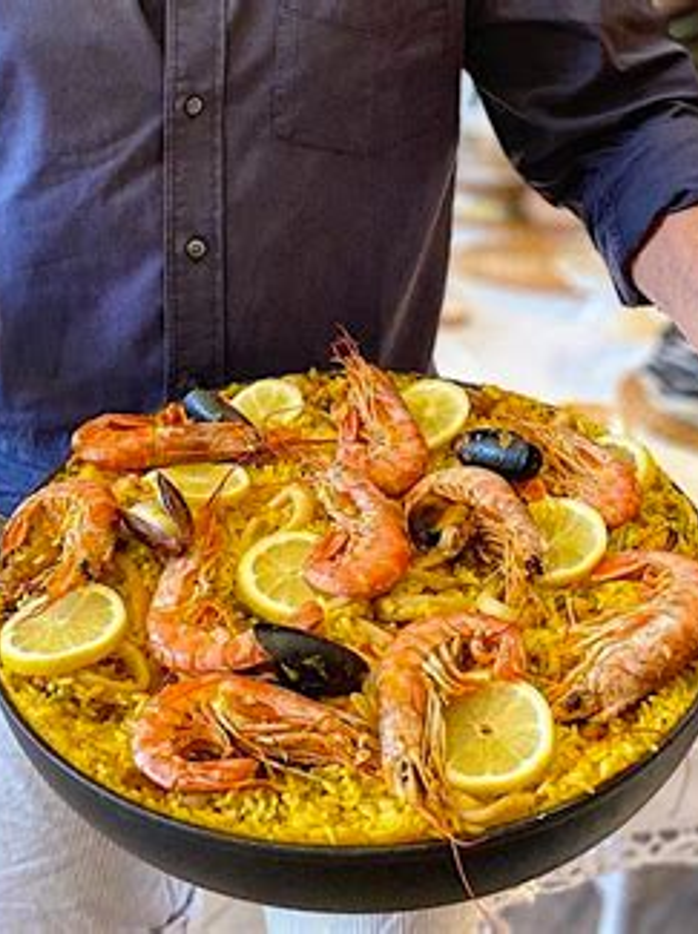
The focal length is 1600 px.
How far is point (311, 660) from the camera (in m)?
0.825
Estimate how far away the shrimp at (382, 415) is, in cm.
101.1
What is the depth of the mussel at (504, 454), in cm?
100.0
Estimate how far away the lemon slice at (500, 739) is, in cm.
79.2
